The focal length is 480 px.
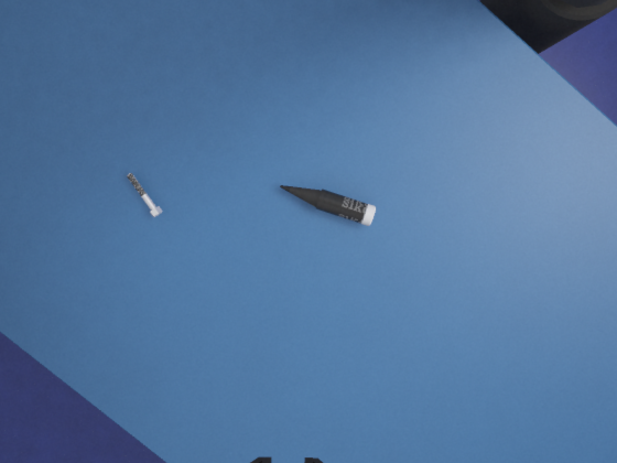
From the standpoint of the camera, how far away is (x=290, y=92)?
0.434 meters

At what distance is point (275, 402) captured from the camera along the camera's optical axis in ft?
1.531

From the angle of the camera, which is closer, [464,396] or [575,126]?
[575,126]

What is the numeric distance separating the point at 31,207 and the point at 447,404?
1.435 ft

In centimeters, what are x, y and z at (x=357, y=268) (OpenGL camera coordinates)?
(4.6, -3.5, -44.9)

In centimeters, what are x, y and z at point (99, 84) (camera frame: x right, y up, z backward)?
(-18.9, 13.3, -43.9)

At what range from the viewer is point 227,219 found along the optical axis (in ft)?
1.472

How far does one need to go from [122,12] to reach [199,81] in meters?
0.089

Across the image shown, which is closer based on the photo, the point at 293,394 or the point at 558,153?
the point at 558,153

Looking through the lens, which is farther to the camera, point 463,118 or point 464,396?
point 464,396

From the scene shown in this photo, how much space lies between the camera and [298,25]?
0.427 m

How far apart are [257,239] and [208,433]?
200 millimetres

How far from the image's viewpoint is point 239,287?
0.455 m

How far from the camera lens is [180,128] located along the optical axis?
0.441 metres

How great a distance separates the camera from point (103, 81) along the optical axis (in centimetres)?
43.9

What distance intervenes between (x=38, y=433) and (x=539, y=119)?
4.798 feet

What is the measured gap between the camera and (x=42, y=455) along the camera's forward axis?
1329 mm

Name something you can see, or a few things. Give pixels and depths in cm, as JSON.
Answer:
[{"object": "marker", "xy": [335, 204], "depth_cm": 42.4}, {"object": "bolt", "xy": [144, 196], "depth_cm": 44.1}]
